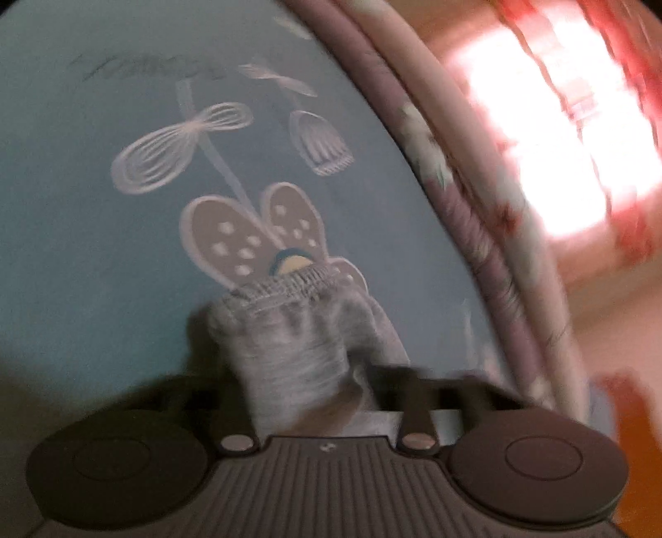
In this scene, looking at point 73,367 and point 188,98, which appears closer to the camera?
point 73,367

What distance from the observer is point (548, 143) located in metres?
1.416

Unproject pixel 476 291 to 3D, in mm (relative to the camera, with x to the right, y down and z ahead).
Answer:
(319, 33, 603)

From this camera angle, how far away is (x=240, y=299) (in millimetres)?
112

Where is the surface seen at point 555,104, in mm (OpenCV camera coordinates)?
(1419, -1063, 1277)

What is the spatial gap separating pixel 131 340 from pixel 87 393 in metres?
0.030

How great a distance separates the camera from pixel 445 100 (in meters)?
0.525

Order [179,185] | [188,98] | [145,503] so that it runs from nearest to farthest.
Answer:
[145,503] < [179,185] < [188,98]

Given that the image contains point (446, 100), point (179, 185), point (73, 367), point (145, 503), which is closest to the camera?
point (145, 503)

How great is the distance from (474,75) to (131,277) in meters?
2.135

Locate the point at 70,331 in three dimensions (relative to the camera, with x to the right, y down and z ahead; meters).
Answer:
(-0.096, 0.021, 0.084)

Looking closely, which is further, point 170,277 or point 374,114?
point 374,114

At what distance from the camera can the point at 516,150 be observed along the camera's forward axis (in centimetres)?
155.0

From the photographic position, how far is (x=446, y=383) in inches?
3.60

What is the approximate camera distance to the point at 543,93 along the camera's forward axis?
4.238 feet

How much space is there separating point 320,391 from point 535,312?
2.260 feet

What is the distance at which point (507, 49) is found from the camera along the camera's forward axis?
1.283 meters

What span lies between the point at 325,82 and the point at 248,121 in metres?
0.263

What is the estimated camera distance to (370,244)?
0.289 meters

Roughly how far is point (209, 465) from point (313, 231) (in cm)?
18.9

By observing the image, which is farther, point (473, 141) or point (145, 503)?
point (473, 141)

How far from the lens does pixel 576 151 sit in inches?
52.51

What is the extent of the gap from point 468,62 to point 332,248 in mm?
2030
